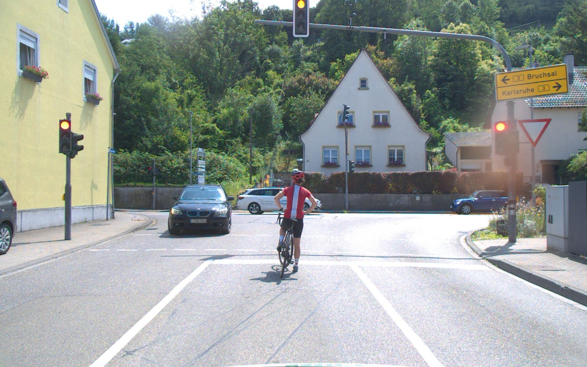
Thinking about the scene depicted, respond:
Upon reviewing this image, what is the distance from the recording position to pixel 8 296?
687 cm

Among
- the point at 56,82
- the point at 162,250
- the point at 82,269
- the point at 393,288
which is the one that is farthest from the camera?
the point at 56,82

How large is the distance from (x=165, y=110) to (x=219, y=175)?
315 inches

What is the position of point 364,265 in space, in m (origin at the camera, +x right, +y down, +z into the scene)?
(1.23, 1.52, 9.24)

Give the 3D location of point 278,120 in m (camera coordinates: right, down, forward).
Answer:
(-2.44, -6.86, 59.59)

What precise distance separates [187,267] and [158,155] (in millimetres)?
31572

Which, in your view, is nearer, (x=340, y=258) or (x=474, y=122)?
(x=340, y=258)

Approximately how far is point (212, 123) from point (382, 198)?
93.8ft

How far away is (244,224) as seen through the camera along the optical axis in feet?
60.2

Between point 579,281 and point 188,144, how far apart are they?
35855 mm

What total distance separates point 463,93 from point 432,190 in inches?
1770

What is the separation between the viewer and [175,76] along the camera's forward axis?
2641 inches

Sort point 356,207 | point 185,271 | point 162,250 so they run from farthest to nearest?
point 356,207 → point 162,250 → point 185,271

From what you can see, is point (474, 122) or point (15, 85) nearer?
point (15, 85)

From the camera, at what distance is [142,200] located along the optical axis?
3522 centimetres

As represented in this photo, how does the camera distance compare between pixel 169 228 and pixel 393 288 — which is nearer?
pixel 393 288

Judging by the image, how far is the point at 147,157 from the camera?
37.7 meters

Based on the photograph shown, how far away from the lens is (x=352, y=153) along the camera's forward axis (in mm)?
39016

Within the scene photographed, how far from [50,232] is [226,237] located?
216 inches

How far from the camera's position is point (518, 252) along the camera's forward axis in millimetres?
10741

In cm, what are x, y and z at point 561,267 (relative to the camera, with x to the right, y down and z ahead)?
(457, 144, 857)

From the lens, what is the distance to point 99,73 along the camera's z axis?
19742 mm

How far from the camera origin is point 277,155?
5952cm
